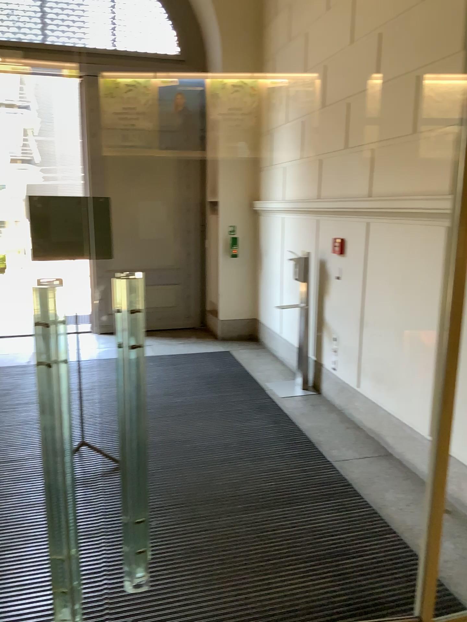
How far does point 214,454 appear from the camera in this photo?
3709mm

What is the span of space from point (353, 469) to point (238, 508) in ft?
2.98

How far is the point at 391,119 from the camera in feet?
11.5

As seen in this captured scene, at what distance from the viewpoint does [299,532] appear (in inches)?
112

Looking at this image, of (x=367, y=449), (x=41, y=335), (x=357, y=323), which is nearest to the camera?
(x=41, y=335)

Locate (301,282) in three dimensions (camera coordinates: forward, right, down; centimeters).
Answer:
(492, 66, -21)

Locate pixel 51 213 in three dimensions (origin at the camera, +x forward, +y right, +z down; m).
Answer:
(3.25, -1.14, -0.57)

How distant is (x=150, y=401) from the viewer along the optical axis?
4656mm

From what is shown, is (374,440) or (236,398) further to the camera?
(236,398)

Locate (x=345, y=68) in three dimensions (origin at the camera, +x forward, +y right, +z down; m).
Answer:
(4.07, 0.89, -1.86)

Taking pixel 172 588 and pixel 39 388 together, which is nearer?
pixel 39 388

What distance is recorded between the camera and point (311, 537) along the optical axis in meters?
2.80

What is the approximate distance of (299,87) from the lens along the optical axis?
4914 millimetres

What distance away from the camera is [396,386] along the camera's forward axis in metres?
3.57

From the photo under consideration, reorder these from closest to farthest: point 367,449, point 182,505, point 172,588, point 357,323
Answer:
1. point 172,588
2. point 182,505
3. point 367,449
4. point 357,323

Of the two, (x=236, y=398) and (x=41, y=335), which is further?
(x=236, y=398)

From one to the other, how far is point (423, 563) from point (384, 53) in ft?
10.3

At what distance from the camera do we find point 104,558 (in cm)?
261

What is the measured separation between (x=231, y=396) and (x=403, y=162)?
8.48ft

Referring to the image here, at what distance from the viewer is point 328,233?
4.47 metres

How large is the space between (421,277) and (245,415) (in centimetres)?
193

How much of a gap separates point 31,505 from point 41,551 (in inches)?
16.6

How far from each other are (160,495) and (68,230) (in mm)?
1747
